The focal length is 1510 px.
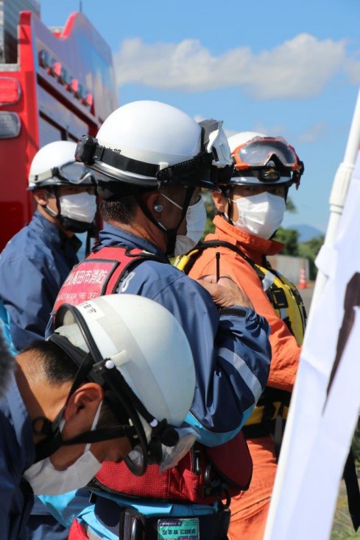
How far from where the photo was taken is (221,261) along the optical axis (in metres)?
6.86

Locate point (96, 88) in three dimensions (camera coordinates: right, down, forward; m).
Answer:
(-0.99, -2.15, 17.88)

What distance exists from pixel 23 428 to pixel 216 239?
4016mm

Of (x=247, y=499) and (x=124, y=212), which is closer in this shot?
(x=124, y=212)

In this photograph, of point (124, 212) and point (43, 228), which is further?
point (43, 228)

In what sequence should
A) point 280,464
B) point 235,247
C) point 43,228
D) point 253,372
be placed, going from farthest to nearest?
point 43,228
point 235,247
point 253,372
point 280,464

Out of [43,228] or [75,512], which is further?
[43,228]

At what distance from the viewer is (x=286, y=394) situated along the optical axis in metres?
6.77

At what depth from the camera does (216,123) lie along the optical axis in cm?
554

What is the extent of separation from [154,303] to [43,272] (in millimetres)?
5326

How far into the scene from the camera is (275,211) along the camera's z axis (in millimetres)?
7776

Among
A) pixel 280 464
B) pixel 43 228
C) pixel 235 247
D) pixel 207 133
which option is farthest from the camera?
pixel 43 228

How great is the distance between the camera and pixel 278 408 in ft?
22.2

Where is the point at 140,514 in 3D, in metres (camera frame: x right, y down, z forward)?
(-0.12, 0.76, 4.71)

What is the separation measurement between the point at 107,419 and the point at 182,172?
162 centimetres

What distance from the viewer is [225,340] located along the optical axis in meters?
4.68

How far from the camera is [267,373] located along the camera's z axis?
4.70m

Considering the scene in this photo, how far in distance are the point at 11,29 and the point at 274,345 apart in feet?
25.8

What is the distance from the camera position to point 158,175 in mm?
5117

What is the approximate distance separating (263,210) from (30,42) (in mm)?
6195

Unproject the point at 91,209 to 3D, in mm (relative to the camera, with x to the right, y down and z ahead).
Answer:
(-657, -455, 11242)

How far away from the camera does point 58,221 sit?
10.8 meters

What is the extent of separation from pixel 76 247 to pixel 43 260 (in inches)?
49.5
